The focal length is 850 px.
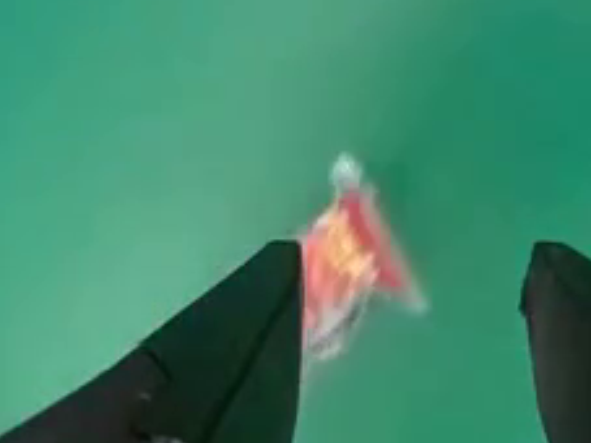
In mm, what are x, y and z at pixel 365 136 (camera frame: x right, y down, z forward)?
(17, -21, 202)

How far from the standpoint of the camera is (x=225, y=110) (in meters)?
0.208

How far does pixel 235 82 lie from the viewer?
0.675ft

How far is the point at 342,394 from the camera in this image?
0.730ft

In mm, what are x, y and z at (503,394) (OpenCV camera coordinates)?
(52, 43, 213)

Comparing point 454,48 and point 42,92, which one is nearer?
point 454,48

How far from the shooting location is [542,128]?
0.632ft

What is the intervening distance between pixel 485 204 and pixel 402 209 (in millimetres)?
20

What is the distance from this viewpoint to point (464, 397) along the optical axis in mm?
216

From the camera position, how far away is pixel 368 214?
0.207 meters

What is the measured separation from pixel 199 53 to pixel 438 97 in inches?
2.34

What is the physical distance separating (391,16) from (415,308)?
72 millimetres

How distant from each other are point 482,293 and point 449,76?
5.3cm

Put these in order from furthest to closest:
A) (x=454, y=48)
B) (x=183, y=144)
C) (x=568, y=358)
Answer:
(x=183, y=144), (x=454, y=48), (x=568, y=358)

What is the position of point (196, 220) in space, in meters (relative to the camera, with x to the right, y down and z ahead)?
(-0.025, -0.001, 0.218)

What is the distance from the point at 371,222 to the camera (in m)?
0.208

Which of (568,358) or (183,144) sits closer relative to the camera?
(568,358)

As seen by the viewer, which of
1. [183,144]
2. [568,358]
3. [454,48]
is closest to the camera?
[568,358]

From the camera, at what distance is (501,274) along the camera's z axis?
0.205m

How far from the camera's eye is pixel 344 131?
0.203 m

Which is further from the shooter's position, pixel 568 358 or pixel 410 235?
pixel 410 235
